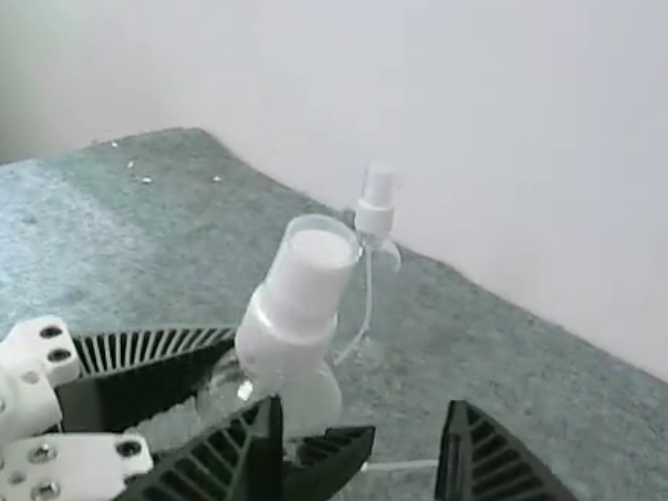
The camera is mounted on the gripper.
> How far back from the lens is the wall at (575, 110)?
0.448 m
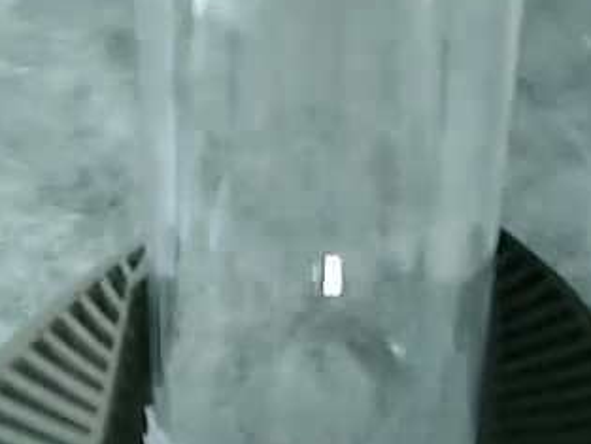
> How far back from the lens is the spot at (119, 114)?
0.171 m
